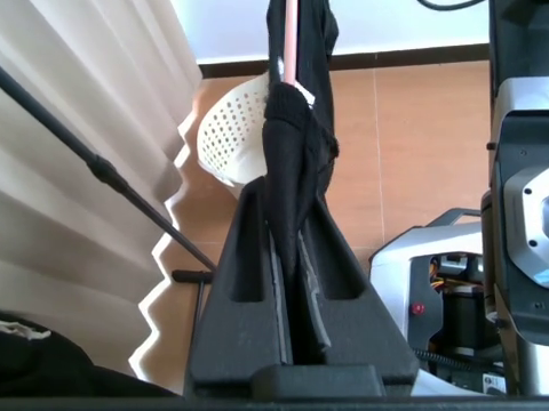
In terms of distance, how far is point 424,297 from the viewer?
0.987 m

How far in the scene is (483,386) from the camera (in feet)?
2.951

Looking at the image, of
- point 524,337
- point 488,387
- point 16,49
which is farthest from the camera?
point 488,387

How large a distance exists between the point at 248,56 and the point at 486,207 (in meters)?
1.406

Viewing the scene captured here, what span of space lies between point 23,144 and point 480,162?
1.406 metres

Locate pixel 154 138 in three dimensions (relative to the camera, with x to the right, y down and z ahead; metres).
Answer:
(-0.393, -0.220, 1.194)

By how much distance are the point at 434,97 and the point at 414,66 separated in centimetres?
17.9

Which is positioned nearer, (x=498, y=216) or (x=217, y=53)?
(x=498, y=216)

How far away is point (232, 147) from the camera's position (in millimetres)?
1420

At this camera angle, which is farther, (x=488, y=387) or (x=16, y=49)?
(x=488, y=387)

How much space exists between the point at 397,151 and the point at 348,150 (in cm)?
18.3

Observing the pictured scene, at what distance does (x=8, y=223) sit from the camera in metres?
0.712

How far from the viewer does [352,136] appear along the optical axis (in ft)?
4.976

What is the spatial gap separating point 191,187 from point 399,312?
0.945 metres

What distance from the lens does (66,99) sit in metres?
0.835

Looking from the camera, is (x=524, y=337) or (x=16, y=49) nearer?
(x=524, y=337)

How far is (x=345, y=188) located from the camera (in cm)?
142.6

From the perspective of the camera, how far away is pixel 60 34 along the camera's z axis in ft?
2.604

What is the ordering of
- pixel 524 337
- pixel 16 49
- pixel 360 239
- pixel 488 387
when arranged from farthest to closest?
pixel 360 239 > pixel 488 387 > pixel 16 49 > pixel 524 337

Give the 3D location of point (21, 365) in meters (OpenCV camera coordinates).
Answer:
(-0.271, 0.172, 0.377)

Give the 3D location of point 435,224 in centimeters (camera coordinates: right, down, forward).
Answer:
(44.2, 5.2, 105.9)

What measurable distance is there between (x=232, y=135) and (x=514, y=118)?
104.5 cm

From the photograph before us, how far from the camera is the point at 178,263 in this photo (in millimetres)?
1399
